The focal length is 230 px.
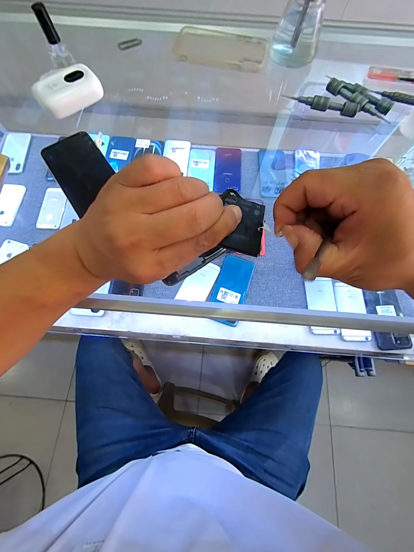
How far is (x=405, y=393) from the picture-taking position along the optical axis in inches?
32.58

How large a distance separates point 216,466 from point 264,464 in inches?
5.97

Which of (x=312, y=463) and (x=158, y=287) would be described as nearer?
(x=158, y=287)

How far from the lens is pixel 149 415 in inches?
21.94

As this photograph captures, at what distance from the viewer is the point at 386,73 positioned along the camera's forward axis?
376mm

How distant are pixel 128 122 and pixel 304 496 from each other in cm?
151.2

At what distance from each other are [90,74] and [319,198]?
1.261 feet

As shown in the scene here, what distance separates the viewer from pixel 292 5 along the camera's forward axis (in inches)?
13.52

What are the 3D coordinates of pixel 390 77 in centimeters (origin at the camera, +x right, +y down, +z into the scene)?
(30.1, -32.5, 38.2)

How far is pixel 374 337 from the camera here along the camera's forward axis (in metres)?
0.508

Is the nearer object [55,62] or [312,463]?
[55,62]

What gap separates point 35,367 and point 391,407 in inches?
59.40

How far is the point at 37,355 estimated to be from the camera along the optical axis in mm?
1084

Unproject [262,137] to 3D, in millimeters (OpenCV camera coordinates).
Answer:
(385, -962, 1615)

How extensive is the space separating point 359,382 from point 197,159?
43.45 inches

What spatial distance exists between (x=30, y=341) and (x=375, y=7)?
163.7 cm

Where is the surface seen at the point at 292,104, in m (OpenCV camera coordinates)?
(0.510, -1.017, 1.380)

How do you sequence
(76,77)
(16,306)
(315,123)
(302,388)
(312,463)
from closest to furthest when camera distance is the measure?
(16,306)
(76,77)
(302,388)
(312,463)
(315,123)

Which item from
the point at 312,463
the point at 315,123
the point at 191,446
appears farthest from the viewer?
the point at 315,123

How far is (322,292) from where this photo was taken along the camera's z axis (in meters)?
0.538

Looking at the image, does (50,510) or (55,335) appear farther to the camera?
(55,335)

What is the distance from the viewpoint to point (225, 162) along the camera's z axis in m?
0.647

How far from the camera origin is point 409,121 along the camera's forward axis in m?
0.332
